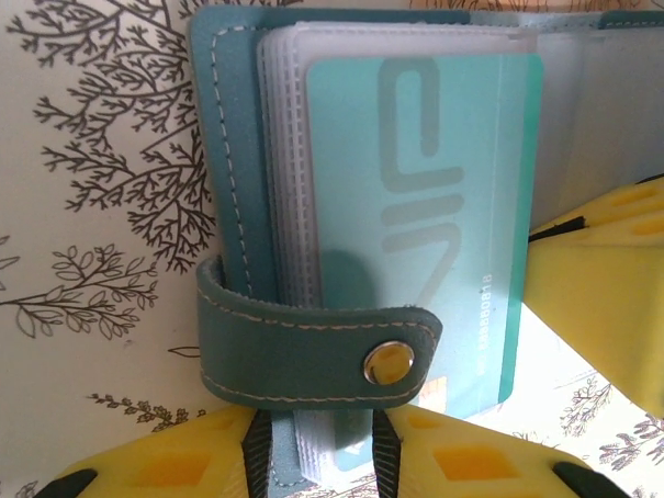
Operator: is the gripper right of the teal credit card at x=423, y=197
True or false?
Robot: False
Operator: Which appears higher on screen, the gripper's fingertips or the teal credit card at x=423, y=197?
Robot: The teal credit card at x=423, y=197
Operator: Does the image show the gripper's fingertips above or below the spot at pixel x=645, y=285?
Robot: Below
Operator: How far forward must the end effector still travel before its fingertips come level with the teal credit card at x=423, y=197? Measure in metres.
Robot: 0.012 metres
